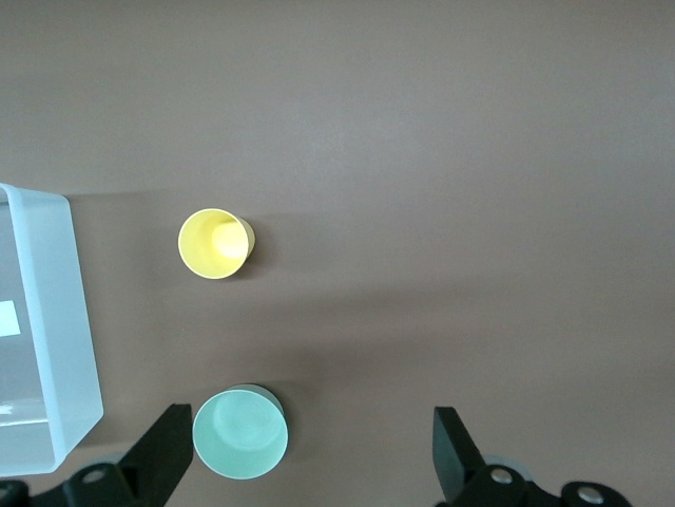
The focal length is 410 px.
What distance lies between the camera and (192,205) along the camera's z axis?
517 millimetres

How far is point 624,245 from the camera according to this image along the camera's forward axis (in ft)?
1.71

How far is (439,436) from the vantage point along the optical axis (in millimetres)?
141

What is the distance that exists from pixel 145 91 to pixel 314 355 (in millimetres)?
395

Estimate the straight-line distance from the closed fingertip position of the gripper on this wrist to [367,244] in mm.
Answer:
369

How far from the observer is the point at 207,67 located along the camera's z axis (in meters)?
0.49

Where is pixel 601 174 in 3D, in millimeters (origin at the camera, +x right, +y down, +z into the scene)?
(326, -104, 507)

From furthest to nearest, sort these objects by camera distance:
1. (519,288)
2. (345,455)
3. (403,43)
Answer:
(345,455) > (519,288) > (403,43)

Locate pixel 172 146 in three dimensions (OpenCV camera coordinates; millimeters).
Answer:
(-209, -139, 505)

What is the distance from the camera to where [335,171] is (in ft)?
1.67

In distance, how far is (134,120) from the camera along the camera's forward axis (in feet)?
1.64

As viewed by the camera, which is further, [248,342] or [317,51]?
[248,342]

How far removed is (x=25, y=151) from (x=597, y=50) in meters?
0.71

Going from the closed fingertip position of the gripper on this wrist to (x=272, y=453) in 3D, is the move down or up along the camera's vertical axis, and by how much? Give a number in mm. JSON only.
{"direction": "down", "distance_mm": 194}

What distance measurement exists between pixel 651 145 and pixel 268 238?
491mm

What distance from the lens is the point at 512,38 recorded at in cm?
48.4

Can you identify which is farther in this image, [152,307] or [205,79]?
[152,307]

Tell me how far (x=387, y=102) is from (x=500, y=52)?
147 mm

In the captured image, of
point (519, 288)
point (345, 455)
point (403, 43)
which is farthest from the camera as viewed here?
point (345, 455)

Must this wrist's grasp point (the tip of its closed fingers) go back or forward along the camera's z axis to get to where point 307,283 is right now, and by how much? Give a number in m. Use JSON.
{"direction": "forward", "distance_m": 0.368}

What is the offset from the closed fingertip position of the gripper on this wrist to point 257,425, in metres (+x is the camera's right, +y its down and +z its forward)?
(-0.103, 0.166, 0.393)

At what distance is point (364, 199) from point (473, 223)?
0.463ft

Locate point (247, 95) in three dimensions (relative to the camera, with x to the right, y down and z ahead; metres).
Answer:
(-0.114, -0.197, 0.495)

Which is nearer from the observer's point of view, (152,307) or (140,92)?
(140,92)

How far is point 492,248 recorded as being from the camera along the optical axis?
1.713ft

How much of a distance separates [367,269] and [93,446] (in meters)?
0.46

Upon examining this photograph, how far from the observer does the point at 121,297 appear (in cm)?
53.8
